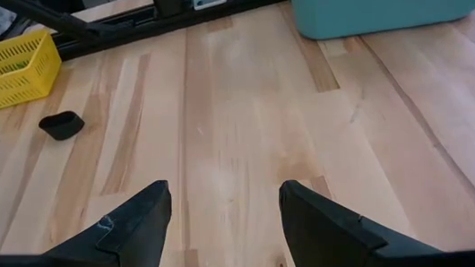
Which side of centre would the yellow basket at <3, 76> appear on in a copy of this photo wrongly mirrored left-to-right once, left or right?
right

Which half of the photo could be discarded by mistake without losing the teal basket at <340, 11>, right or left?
left

